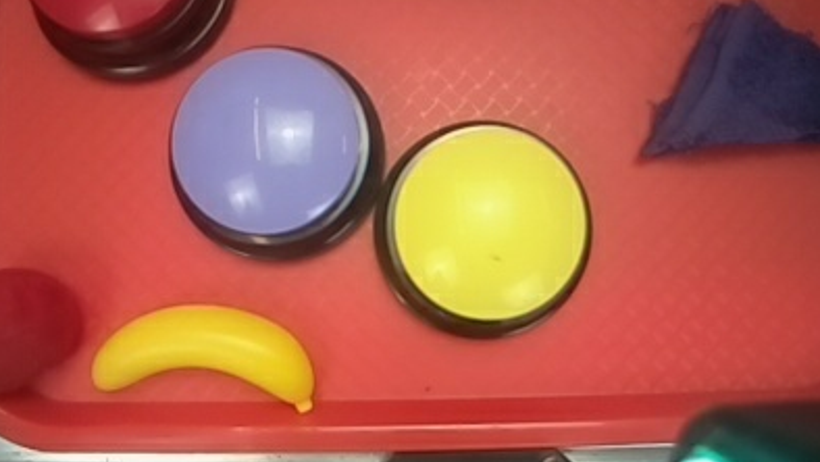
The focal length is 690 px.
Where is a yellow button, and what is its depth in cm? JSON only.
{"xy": [490, 223], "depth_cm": 25.0}
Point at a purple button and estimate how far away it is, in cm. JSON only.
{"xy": [271, 140], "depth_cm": 25.2}
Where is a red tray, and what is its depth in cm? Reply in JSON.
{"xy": [708, 263], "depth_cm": 28.4}
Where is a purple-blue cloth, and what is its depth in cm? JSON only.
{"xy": [787, 86], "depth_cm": 27.9}
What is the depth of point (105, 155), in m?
0.282
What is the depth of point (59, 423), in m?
0.264
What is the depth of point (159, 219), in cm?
28.1
